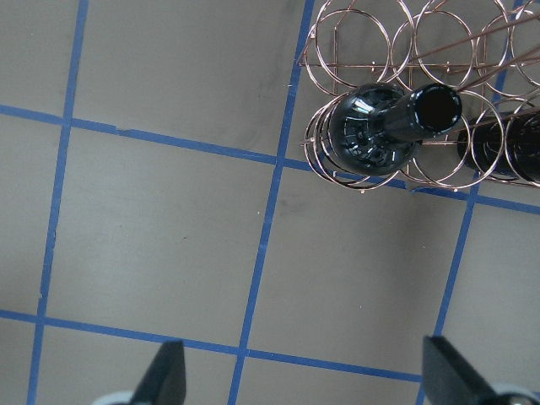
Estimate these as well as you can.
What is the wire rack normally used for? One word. Storage
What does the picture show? Dark bottles sit in a coiled copper-coloured wire rack on a grey surface marked with blue grid lines, with parts of a gripper at the bottom edge.
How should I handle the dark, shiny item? Grip it gently and lift it slowly clear of the wire.
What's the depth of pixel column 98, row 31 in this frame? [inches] 16.8 in
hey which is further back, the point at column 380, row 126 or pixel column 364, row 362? pixel column 364, row 362
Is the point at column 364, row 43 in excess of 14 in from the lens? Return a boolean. true
